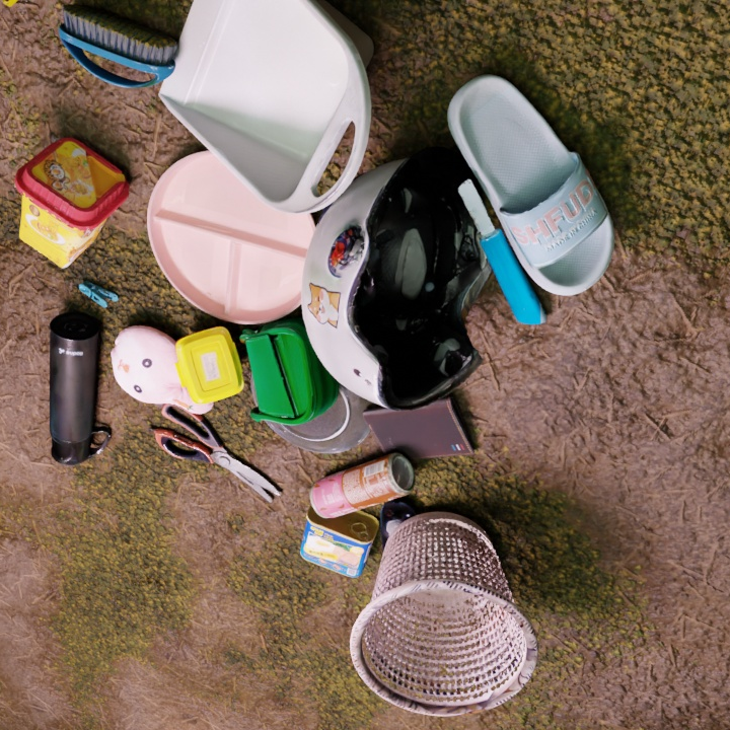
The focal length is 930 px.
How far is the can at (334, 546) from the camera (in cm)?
133.1
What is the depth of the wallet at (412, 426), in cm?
120.1
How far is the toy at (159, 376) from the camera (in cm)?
128.8
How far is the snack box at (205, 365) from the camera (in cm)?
121.7
